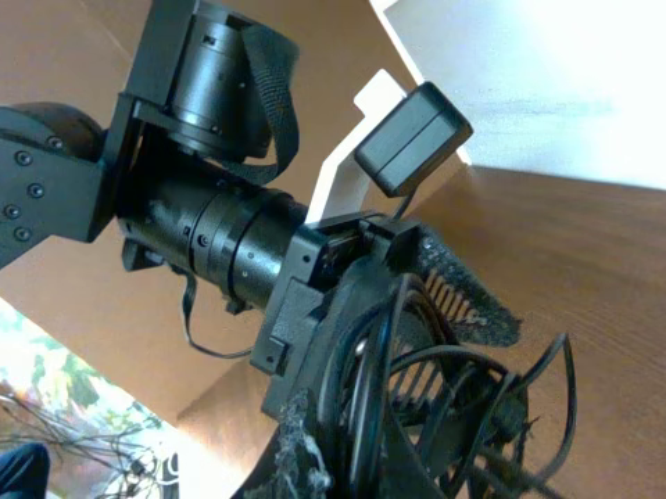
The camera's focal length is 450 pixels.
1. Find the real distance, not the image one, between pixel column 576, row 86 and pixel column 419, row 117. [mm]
537 mm or so.
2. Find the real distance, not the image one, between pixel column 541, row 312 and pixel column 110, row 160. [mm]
509 mm or so.
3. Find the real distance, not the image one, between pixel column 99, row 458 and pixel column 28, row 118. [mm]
2625 mm or so.
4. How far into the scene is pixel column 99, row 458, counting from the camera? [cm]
It's about 231.8 cm away.
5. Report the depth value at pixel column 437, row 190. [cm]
96.8 cm from the camera.
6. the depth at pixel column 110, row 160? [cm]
Depth: 20.3 cm.
